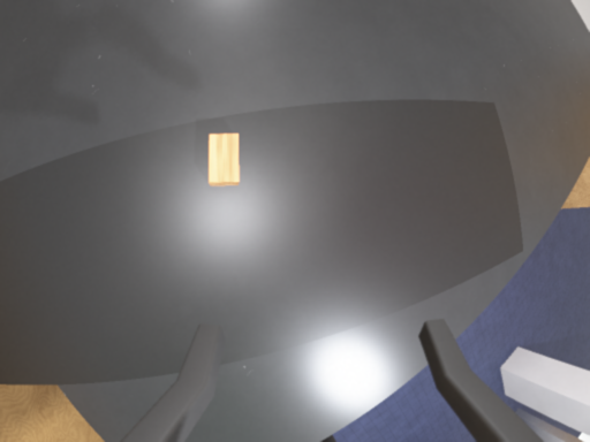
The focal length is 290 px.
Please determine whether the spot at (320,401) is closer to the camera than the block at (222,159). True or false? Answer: False
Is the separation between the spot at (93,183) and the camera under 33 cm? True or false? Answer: True
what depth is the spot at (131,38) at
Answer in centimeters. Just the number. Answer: 20.7
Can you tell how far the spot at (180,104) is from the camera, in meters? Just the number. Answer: 0.218
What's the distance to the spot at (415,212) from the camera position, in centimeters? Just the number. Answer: 26.4
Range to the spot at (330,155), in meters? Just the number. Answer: 0.246
